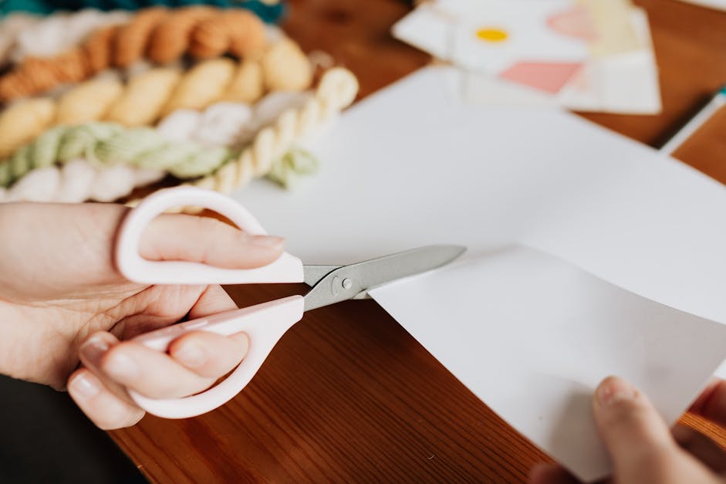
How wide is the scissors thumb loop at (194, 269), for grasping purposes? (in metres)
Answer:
about 0.043 m
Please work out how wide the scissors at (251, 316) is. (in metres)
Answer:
about 0.079 m
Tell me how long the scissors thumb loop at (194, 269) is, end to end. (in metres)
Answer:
about 0.084 m
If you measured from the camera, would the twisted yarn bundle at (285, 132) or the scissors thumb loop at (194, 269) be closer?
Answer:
the scissors thumb loop
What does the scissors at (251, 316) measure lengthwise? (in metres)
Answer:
about 0.156 m
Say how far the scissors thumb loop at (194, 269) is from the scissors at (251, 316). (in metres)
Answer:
about 0.034 m
